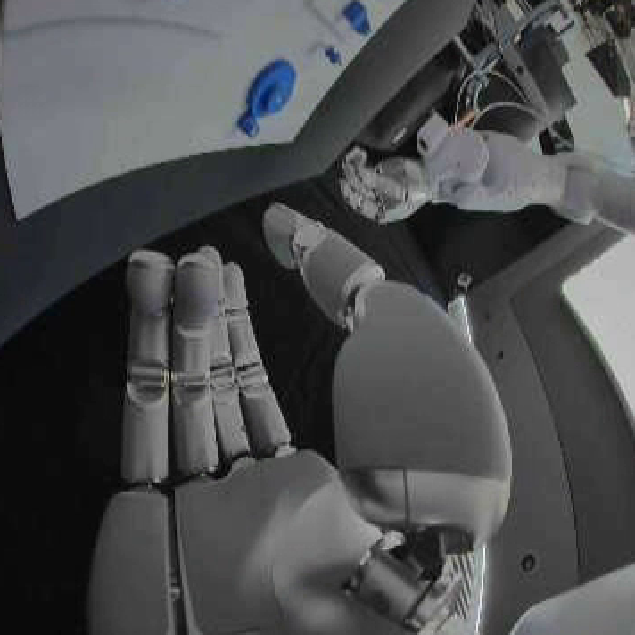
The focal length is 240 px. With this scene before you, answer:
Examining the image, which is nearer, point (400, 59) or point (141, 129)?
point (141, 129)

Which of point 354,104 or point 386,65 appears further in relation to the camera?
point 354,104

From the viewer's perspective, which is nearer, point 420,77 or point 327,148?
point 327,148

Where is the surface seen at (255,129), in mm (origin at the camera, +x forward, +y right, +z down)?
(231, -67, -171)

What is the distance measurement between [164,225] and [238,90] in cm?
18.1

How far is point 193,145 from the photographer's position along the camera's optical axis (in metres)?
0.198

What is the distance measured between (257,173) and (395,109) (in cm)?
122.0

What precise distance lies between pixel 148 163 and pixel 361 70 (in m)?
0.368

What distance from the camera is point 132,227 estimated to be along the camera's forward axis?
21.7cm

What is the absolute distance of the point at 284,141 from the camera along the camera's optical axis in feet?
1.223

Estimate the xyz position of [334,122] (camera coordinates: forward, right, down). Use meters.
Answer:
(0.464, 0.043, -0.347)

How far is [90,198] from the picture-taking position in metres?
0.133

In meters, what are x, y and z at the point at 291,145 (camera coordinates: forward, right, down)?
(0.408, -0.045, -0.263)

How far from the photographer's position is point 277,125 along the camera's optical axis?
298mm

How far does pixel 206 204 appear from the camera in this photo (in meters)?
0.333

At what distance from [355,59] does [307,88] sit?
105 mm

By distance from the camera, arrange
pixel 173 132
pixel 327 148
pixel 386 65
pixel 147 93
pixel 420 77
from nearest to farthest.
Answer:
pixel 147 93, pixel 173 132, pixel 386 65, pixel 327 148, pixel 420 77

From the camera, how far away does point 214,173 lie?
0.284 metres

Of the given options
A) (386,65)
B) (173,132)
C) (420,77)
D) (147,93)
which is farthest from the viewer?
(420,77)

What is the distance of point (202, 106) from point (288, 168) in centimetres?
35.9

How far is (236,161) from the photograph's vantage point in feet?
0.994

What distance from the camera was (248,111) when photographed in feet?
0.712

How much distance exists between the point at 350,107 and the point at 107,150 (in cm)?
49.3
